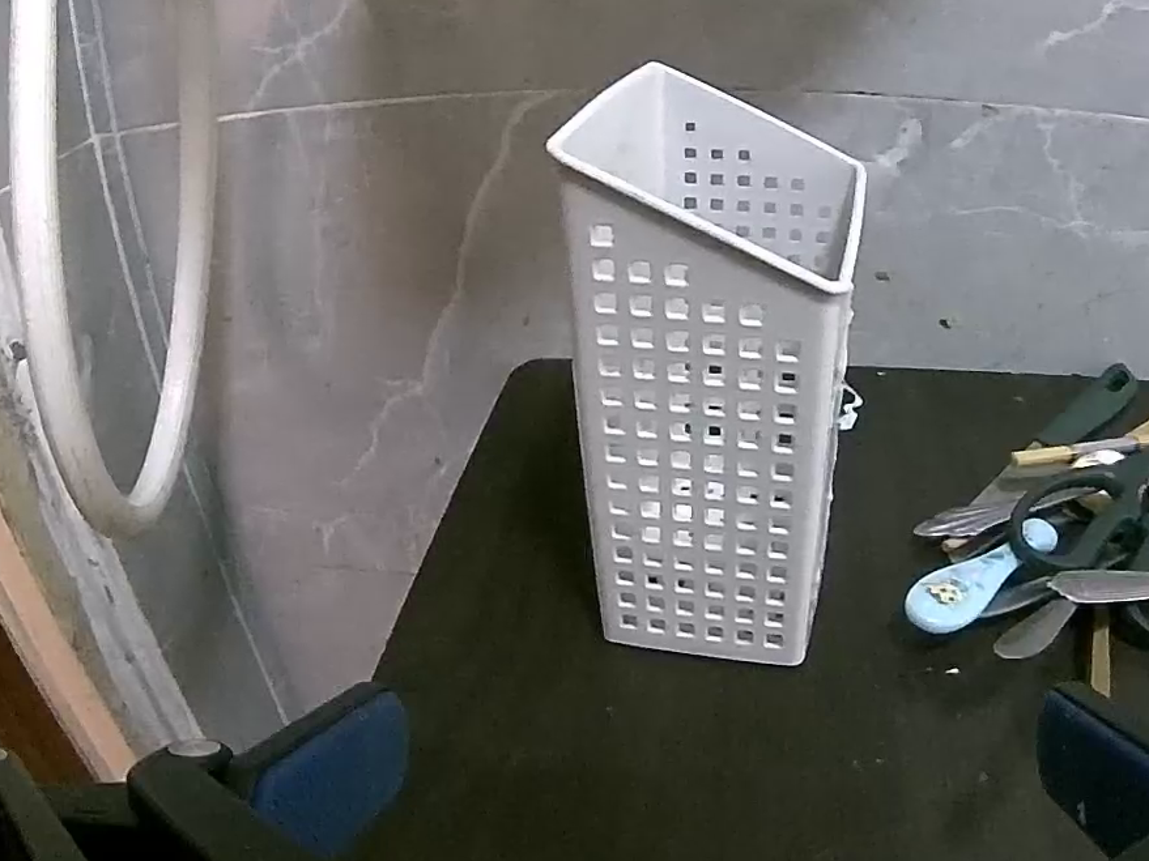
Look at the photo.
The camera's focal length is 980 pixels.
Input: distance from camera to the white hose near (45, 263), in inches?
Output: 10.6 inches
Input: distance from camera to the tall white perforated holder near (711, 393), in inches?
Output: 10.2 inches
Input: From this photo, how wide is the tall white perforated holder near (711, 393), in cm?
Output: 7.2 centimeters
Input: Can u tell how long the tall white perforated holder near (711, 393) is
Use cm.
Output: 19.5 centimeters
